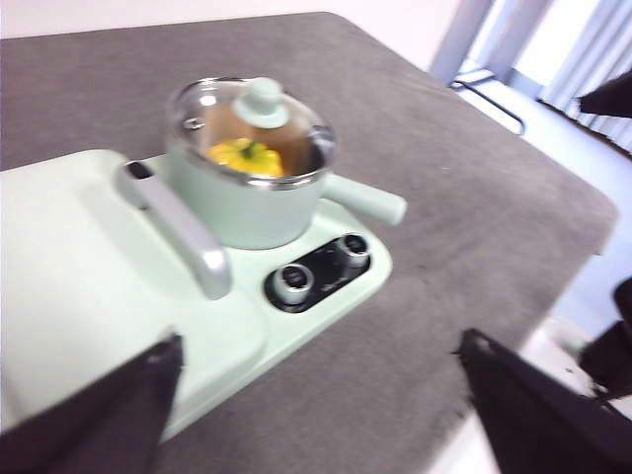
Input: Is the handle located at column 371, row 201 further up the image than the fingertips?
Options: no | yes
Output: yes
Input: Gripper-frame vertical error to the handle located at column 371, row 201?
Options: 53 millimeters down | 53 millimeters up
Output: 53 millimeters down
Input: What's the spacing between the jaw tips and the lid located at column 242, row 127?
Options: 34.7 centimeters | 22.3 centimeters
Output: 34.7 centimeters
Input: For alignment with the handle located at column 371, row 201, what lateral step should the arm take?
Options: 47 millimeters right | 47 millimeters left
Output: 47 millimeters right
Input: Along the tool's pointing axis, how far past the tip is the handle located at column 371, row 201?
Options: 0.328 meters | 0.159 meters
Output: 0.328 meters
